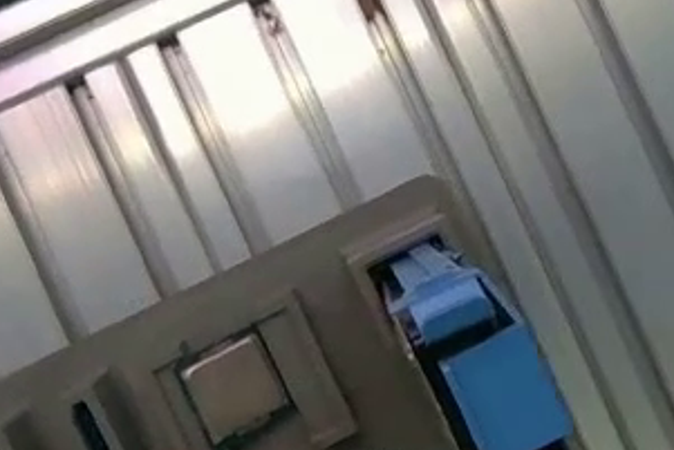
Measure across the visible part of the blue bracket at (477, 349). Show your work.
True size ≈ 2.1 cm
Edge pixels: (442, 371), (524, 320)
Size in the image = √((524 - 442)² + (371 - 320)²) = 97 px
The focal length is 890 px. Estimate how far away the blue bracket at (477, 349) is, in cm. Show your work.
Distance from the camera = focal length · true size / size in the image = 890 · 2.1 / 97 = 19.3 cm
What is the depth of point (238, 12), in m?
0.355
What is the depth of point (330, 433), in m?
0.331
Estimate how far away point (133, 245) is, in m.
0.351
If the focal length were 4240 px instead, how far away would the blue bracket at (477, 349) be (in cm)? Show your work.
Distance from the camera = focal length · true size / size in the image = 4240 · 2.1 / 97 = 91.8 cm
